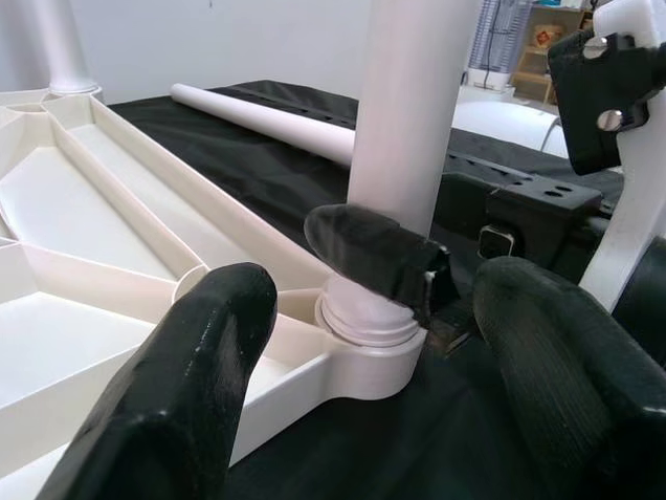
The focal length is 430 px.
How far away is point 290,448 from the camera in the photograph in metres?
0.16

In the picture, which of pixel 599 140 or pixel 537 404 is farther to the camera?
pixel 599 140

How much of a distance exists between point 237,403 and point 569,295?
0.192 feet

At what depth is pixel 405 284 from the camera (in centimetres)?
11.5

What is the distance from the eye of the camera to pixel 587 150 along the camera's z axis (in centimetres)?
11.4

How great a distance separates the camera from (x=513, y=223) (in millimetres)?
144

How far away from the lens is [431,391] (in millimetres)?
182

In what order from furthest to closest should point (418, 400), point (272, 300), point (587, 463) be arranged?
1. point (418, 400)
2. point (272, 300)
3. point (587, 463)

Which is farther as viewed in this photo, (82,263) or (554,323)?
(82,263)

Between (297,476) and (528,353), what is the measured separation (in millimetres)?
105

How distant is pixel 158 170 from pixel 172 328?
0.28 m

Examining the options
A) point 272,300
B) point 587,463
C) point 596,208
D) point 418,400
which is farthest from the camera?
point 418,400

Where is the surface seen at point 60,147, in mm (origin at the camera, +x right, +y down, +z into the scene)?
(-226, -85, 356)

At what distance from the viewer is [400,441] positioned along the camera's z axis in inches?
6.48

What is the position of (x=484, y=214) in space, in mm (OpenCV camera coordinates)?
(54, -13, 153)

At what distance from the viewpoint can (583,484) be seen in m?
0.06

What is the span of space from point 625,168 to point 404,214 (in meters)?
0.06

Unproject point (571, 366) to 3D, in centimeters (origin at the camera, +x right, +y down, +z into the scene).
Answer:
(3.6, 1.8, 6.4)

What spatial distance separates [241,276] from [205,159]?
33.2 cm

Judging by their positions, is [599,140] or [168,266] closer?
[599,140]

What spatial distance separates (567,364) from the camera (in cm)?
6.6

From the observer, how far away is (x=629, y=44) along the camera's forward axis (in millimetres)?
101

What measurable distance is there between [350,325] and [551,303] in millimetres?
91
